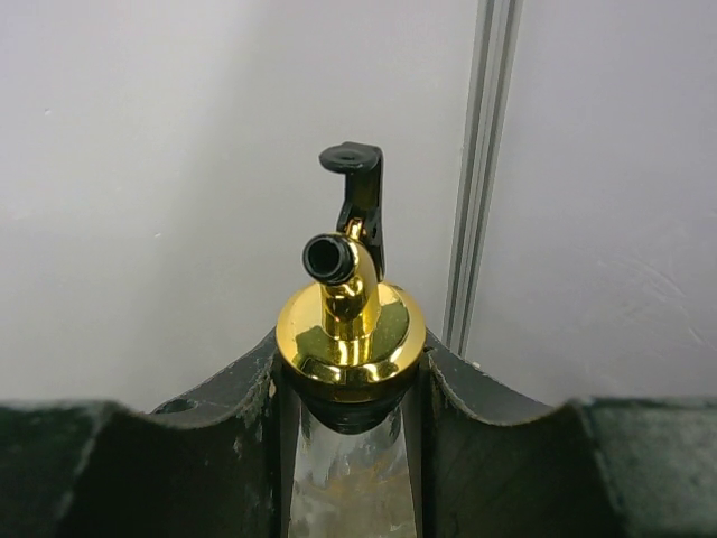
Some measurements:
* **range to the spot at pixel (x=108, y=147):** 320 mm
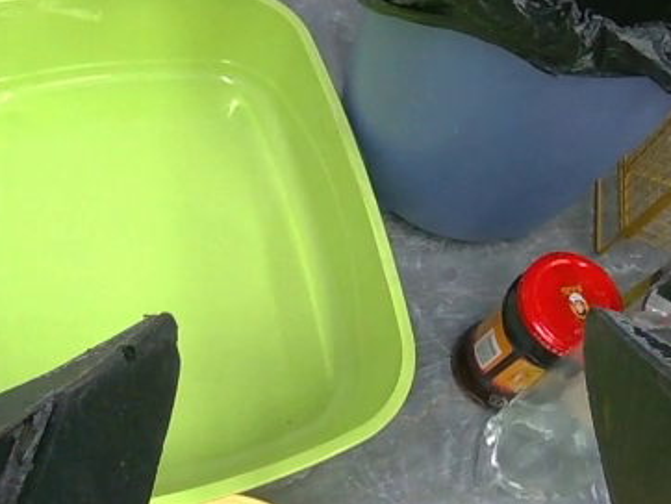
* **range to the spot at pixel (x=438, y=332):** 541 mm
